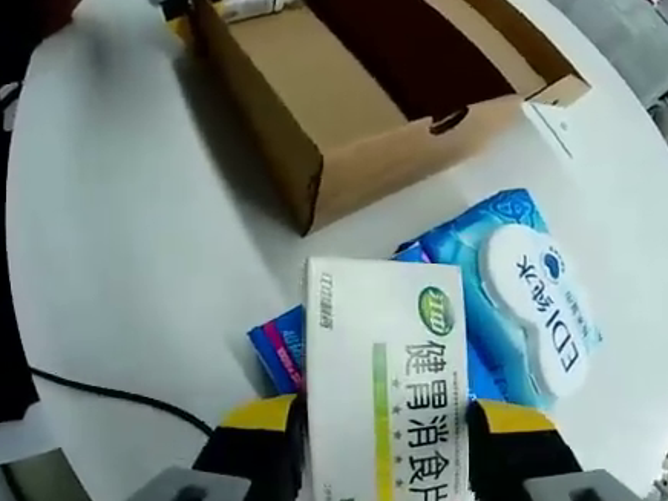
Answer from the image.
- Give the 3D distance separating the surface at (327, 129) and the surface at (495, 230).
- Roughly 0.150 m in a straight line.
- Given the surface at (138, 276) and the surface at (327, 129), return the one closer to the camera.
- Closer: the surface at (138, 276)
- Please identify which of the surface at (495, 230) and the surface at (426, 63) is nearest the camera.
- I'd say the surface at (495, 230).
